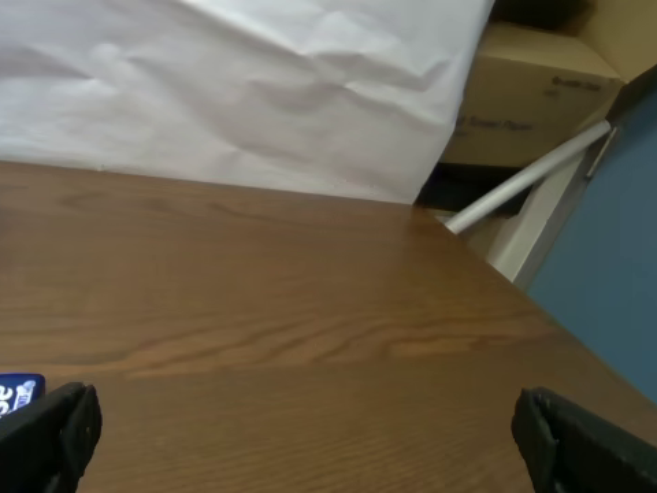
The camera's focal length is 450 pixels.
Can you tell how far the point at (89, 307) is from the camera?
A. 23 in
B. 14 in
=> B. 14 in
Distance of the point at (10, 422) relative to the point at (117, 315)?
A. 6 in
B. 12 in
=> B. 12 in
Find the distance between the point at (117, 315) and the camera.
A. 58 in
B. 120 in
C. 14 in
D. 28 in
=> C. 14 in
I want the depth gap: how far behind the point at (166, 347) is the point at (327, 254)?
A. 8 in
B. 5 in
=> A. 8 in
Figure out whether the point at (10, 422) or the point at (490, 30) is nearer the camera.
A. the point at (490, 30)
B. the point at (10, 422)
=> B. the point at (10, 422)
is the camera less than 10 in away from the point at (403, 106)
A. No
B. Yes
=> A. No
How far apart, point to point, are the point at (403, 106) and the point at (89, 307)?
A. 20 in
B. 32 in
=> A. 20 in
